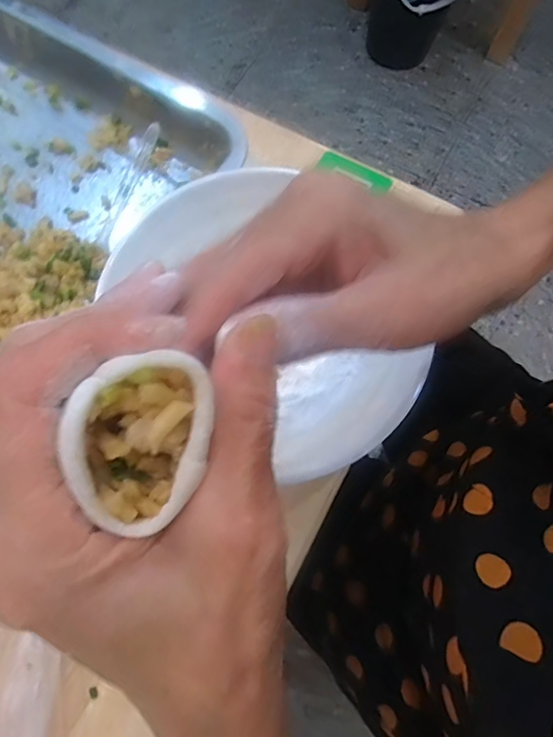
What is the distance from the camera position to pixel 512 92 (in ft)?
4.373

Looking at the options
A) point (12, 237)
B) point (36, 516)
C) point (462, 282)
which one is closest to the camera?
point (36, 516)

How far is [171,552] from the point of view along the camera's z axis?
134mm

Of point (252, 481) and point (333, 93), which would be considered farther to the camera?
point (333, 93)

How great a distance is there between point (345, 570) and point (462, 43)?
148.0 cm

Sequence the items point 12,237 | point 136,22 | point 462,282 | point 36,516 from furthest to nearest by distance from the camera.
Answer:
point 136,22 > point 12,237 > point 462,282 > point 36,516

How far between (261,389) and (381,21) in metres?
1.583

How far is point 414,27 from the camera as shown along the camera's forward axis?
1.347 meters

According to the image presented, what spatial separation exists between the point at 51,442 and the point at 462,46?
163.6 cm

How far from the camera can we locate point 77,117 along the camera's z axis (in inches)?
15.71

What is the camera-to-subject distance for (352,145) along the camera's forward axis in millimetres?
1257

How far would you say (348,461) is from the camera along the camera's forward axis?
26.1 centimetres

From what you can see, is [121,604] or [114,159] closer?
[121,604]

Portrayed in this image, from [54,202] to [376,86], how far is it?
1220 millimetres

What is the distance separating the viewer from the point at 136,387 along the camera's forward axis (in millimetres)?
132

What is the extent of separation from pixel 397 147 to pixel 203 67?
1.837ft

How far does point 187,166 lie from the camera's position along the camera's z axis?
383 mm

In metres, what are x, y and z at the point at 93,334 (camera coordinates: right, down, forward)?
(-0.047, -0.009, 0.128)

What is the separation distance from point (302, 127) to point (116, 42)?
0.569m

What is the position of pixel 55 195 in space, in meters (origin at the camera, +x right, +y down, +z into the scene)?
(-0.173, -0.135, 0.379)

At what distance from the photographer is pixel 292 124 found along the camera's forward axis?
124.1 centimetres

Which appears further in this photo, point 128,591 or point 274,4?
point 274,4
